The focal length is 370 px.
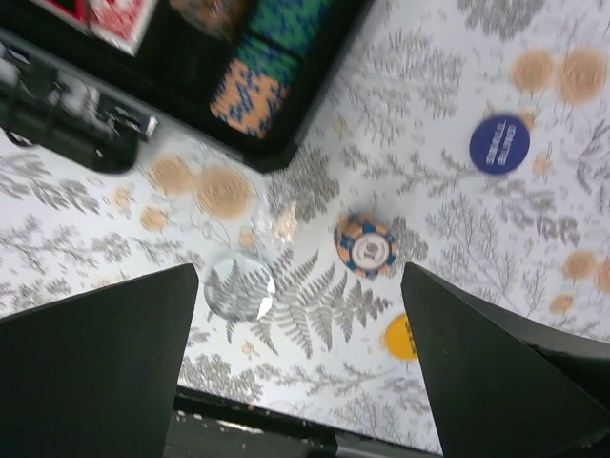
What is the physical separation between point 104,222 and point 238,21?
0.578ft

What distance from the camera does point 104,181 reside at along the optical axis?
0.903 ft

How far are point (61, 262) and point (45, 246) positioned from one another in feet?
0.055

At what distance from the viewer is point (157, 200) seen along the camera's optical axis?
28.3 cm

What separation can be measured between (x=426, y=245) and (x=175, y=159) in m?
0.212

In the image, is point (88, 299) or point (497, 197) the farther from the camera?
point (497, 197)

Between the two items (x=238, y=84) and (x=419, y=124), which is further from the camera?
(x=419, y=124)

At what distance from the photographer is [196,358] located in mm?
326

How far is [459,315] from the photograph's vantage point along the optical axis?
96 millimetres

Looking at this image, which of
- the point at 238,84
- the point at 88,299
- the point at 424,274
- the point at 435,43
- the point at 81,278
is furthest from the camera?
the point at 81,278

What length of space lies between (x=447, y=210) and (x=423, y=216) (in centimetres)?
2.0

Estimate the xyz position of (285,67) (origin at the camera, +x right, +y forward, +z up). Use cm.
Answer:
(-1.1, 22.3, 9.7)

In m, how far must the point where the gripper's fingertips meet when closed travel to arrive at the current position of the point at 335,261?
0.164

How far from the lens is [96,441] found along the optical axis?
0.260ft

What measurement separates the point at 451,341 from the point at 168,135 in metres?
0.239

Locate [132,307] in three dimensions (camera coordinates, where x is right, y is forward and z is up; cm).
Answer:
(-4.4, 9.6, -2.0)

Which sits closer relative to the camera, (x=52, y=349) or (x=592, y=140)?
(x=52, y=349)

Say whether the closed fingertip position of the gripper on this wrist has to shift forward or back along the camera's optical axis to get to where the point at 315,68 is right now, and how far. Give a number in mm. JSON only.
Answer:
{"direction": "forward", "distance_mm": 78}

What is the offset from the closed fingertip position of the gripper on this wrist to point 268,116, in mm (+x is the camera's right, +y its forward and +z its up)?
(-20, 83, 88)

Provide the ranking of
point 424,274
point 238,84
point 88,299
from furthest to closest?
point 238,84 > point 424,274 > point 88,299

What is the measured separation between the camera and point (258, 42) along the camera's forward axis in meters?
0.217

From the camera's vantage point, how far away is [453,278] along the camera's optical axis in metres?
0.325

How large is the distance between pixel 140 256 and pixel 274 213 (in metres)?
0.112

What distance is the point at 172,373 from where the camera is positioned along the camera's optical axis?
4.78 inches

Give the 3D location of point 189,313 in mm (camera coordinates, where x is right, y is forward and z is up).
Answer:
(-43, 140, -31)

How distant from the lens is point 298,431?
1.181 ft

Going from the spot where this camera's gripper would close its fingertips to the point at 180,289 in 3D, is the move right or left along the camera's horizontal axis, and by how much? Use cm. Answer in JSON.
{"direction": "left", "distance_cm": 4.1}
